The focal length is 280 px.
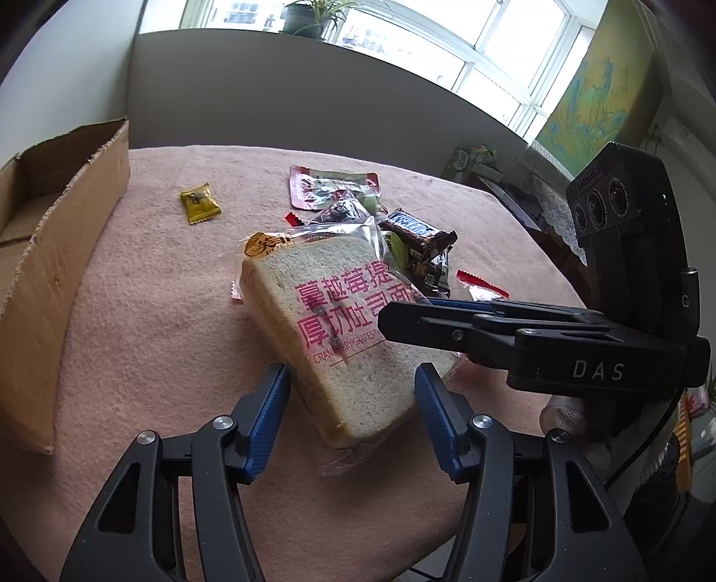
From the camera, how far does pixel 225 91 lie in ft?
1.673

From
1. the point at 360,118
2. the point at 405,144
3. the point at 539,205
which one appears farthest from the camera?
the point at 539,205

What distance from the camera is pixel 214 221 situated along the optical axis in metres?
0.193

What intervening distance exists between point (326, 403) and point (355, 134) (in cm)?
84.8

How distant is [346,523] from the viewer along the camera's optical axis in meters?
0.094

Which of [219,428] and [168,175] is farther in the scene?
[168,175]

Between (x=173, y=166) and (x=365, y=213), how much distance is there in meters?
0.211

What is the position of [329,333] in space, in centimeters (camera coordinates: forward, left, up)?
(11.5, 1.0, -1.5)

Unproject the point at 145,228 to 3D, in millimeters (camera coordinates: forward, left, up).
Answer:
(162, 159, 53)

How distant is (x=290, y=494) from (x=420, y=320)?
9.6 cm

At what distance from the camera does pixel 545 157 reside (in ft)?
3.298

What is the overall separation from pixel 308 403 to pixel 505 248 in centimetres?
36.6

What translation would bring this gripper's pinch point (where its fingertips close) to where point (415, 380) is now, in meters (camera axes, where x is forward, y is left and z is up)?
(-0.018, -0.027, -0.001)

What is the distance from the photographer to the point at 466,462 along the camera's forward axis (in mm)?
62

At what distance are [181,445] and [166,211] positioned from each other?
194 millimetres

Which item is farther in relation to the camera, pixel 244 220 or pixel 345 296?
pixel 244 220

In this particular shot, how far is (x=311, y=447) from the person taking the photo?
0.115m

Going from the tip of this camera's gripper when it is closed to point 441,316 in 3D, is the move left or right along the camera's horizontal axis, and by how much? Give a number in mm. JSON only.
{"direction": "right", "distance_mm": 37}

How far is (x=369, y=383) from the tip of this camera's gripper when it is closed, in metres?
0.021

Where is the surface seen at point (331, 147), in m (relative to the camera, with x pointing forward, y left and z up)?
(0.764, 0.065, 0.464)

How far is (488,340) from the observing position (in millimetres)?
91

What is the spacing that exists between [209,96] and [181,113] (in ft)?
0.290

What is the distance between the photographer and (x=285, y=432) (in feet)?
0.379

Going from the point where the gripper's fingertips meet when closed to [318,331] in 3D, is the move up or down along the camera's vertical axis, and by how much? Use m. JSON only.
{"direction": "up", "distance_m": 0.021}

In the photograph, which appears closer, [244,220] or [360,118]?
[244,220]

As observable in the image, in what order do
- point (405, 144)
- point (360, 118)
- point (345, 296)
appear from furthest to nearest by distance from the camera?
point (405, 144), point (360, 118), point (345, 296)

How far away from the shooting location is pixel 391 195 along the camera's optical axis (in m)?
0.323
